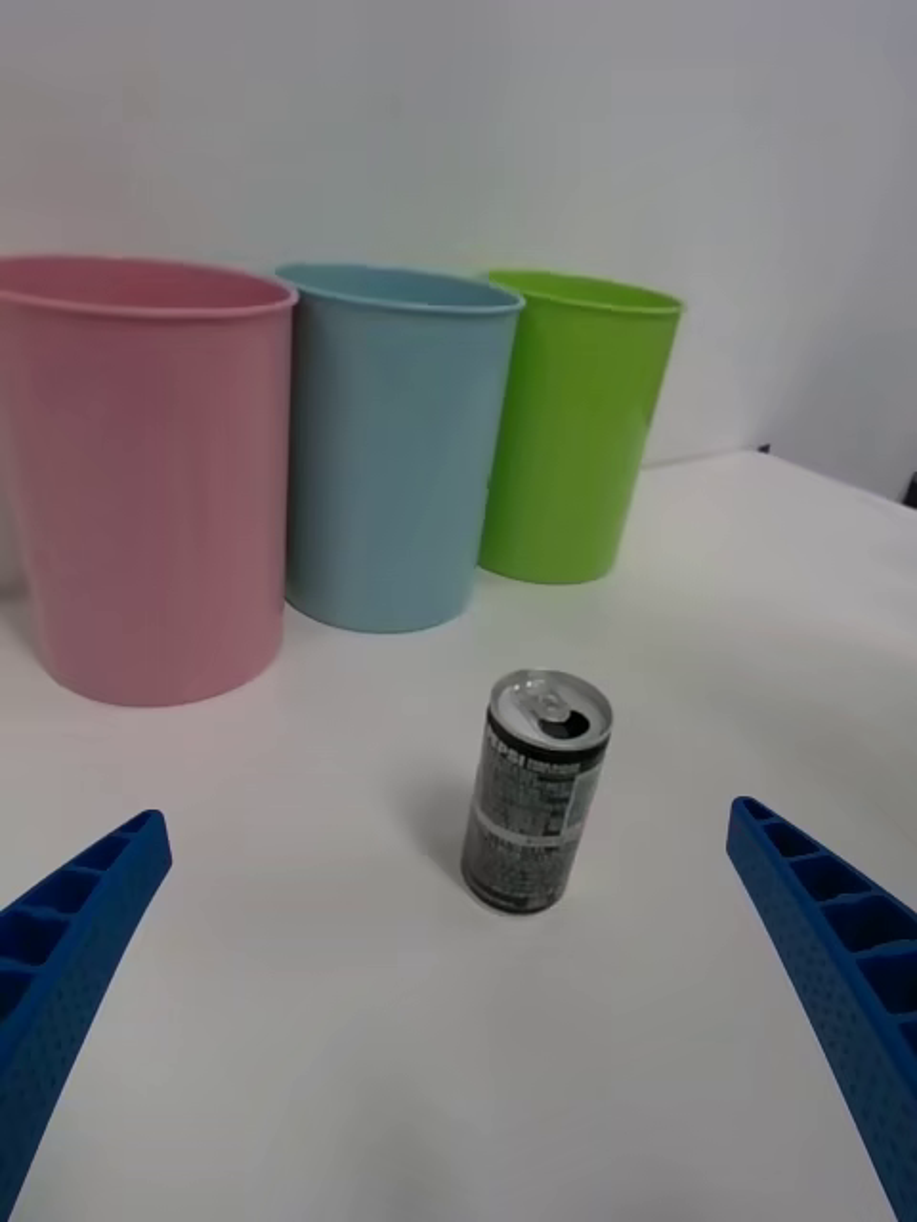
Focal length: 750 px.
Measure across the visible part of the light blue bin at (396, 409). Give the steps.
True span ≈ 26.6 cm
Edge pixels: (390, 631), (401, 271)
Span in pixels = √((401 − 390)² + (631 − 271)²) = 360 px
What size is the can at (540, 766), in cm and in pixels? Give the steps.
True span ≈ 11.0 cm
Edge pixels: (515, 911), (557, 672)
Span in pixels = √((557 − 515)² + (911 − 672)²) = 243 px
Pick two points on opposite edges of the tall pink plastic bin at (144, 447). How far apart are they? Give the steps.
True span ≈ 26.8 cm
Edge pixels: (129, 704), (148, 261)
Span in pixels = √((148 − 129)² + (704 − 261)²) = 443 px
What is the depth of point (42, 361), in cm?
33.6
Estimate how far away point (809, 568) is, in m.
0.722
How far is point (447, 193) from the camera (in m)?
0.578
